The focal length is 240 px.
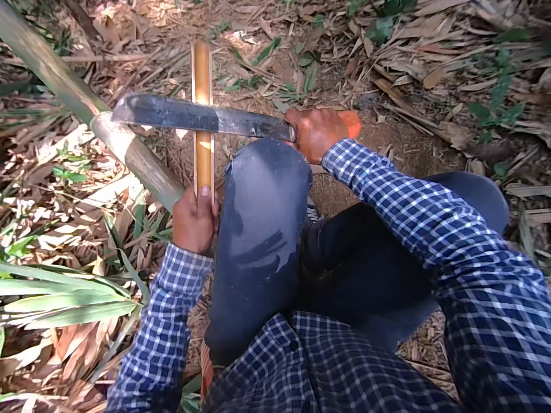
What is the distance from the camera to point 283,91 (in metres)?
1.29

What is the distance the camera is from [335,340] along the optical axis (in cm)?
32.9

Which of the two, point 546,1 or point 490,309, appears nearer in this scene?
point 490,309

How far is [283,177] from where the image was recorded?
324mm

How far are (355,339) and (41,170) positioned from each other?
1.21 m

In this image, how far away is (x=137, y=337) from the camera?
0.33 meters

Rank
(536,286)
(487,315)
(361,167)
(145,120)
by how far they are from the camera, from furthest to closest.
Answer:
(361,167) > (145,120) > (536,286) > (487,315)

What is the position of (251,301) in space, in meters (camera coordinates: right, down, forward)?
(-0.039, 0.152, 0.376)

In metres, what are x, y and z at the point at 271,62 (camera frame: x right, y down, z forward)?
(-0.021, -0.836, 1.368)

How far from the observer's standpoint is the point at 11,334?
1.852 feet

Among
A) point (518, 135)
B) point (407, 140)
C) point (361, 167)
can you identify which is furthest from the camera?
point (407, 140)

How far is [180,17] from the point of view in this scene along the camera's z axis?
202.1 cm

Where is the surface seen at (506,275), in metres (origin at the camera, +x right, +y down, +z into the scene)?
(0.232, 0.069, 0.237)

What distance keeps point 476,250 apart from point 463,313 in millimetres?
69

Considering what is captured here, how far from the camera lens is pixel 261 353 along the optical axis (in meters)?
0.35

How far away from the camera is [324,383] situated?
0.907 feet

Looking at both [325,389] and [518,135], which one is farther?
[518,135]

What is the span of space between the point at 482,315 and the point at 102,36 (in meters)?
2.24

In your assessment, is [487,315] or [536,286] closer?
[487,315]

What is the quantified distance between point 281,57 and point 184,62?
2.071 ft

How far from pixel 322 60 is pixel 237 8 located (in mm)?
1086

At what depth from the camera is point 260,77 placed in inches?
51.03

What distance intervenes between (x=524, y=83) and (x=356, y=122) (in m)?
0.71
